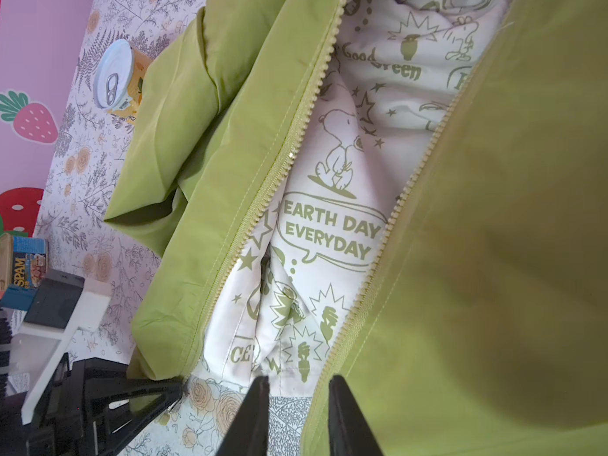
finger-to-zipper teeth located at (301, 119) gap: 12.5 cm
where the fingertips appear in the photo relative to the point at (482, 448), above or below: above
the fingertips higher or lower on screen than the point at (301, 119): lower
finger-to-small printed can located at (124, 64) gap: 35.4 cm
